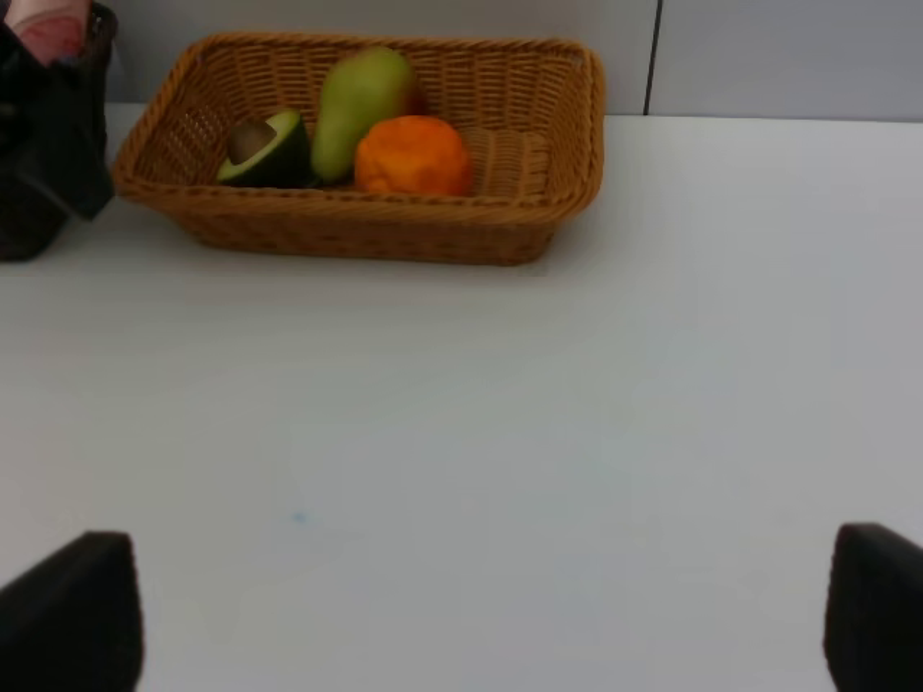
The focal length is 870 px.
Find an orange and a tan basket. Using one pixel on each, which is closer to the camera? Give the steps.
Orange: pixel (418, 154), depth ≈ 53.2 cm
Tan basket: pixel (524, 101), depth ≈ 63.0 cm
Comparison: 53.2 < 63.0
Answer: orange
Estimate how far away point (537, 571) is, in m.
0.41
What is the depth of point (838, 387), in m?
0.48
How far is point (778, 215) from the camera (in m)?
0.59
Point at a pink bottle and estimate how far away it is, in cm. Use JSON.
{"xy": [49, 28], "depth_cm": 57.9}
